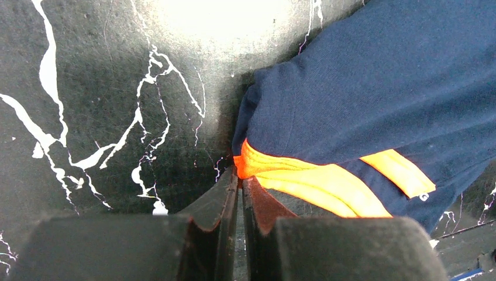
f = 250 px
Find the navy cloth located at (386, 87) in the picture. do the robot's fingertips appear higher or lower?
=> Lower
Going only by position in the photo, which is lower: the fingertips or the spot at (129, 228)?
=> The spot at (129, 228)
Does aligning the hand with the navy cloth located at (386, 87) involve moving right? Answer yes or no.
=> Yes
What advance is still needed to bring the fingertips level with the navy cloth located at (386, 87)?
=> 1.0 inches
